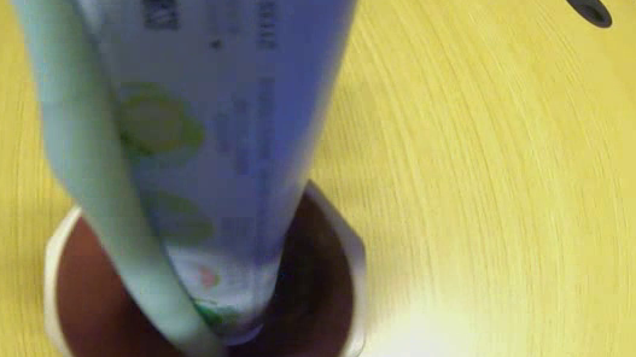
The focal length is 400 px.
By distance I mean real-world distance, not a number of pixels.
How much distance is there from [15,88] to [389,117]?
0.762 feet

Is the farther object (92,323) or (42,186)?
(42,186)

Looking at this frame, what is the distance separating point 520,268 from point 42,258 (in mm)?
263

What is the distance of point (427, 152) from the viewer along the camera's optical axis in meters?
0.20

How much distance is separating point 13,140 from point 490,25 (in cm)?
31.9

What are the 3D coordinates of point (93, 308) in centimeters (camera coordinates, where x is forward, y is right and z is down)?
(8.5, -5.7, 4.0)

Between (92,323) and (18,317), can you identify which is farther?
(18,317)

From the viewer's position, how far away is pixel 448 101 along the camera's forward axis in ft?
0.68

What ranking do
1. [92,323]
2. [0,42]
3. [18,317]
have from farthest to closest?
[0,42] > [18,317] > [92,323]

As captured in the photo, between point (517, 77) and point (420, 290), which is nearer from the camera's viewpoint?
point (420, 290)

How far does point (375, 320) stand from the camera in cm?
17.8

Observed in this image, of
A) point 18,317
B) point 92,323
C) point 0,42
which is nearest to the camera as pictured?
point 92,323

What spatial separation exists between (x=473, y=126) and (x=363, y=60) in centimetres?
7.4

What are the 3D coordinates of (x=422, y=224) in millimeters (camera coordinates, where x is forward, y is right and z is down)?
(190, 54, 26)

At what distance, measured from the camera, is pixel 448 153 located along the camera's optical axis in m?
0.20

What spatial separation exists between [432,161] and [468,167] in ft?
0.07

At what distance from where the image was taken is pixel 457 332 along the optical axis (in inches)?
7.07

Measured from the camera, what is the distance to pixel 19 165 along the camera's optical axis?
17.7 cm

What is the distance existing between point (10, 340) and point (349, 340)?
0.660 ft

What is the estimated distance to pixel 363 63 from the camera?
20.9 centimetres

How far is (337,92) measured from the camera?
203 mm

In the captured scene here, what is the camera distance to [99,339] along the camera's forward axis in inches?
3.24

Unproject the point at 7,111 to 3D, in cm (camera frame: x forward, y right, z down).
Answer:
(18.3, -19.1, -5.1)
